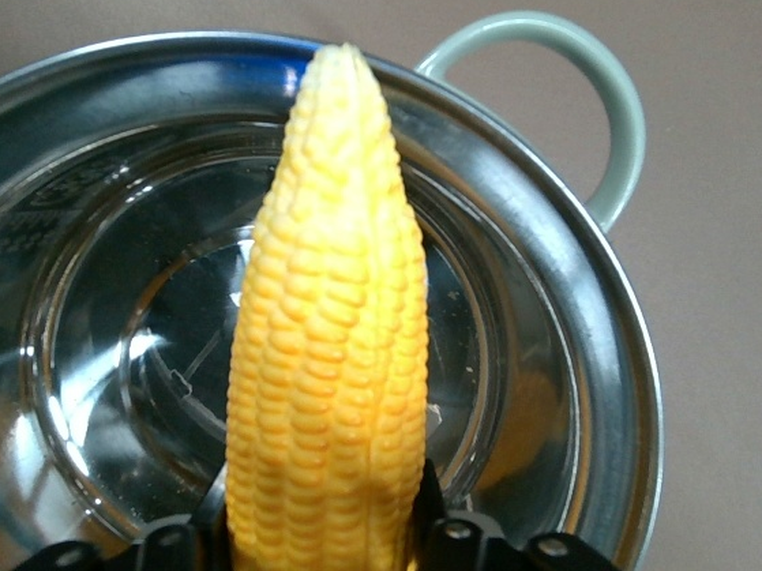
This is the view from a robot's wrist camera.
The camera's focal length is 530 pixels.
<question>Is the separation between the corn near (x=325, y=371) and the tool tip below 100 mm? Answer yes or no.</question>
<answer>yes</answer>
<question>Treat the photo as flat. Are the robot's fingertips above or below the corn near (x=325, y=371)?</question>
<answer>below</answer>
